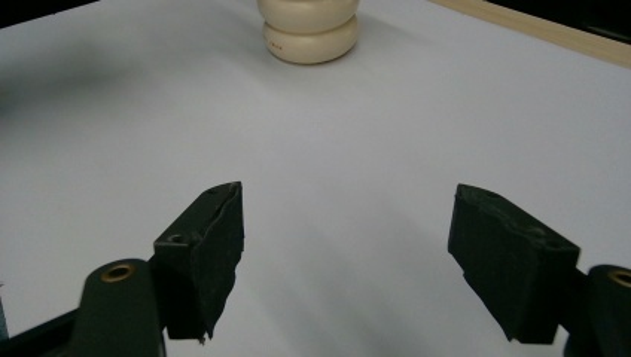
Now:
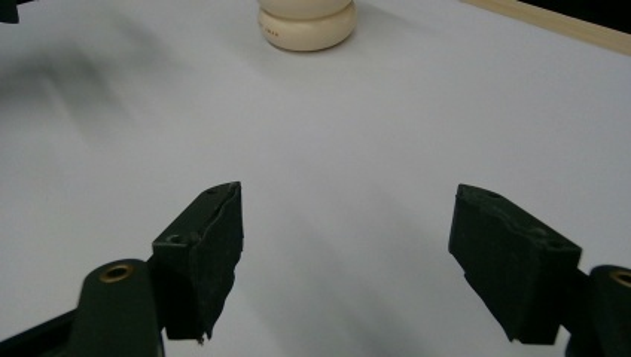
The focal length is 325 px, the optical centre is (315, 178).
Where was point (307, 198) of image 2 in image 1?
[311, 205]
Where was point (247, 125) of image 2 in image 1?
[253, 136]
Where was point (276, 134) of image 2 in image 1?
[281, 144]
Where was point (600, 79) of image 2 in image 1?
[596, 88]
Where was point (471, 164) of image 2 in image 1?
[469, 172]
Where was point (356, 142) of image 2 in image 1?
[358, 151]
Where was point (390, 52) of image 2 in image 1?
[391, 64]
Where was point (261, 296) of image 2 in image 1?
[267, 300]
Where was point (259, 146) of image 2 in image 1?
[265, 156]
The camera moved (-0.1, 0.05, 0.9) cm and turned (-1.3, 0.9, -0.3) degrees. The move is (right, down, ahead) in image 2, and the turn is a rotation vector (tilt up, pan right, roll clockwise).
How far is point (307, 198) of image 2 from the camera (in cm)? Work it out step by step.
Match in image 1: (311, 205)
Lens distortion: small
Without the rotation = (311, 205) rotated by (1.3, -0.9, 0.3) degrees = (306, 198)
Disparity in x = 306 - 307 = -1 px, too small to triangulate
Depth ≈ 21.6 cm
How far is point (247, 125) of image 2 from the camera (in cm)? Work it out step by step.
Match in image 1: (253, 136)
Lens distortion: small
Without the rotation = (253, 136) rotated by (1.3, -0.9, 0.3) degrees = (248, 128)
Disparity in y = 128 - 125 = 3 px, too small to triangulate
Depth ≈ 26.4 cm
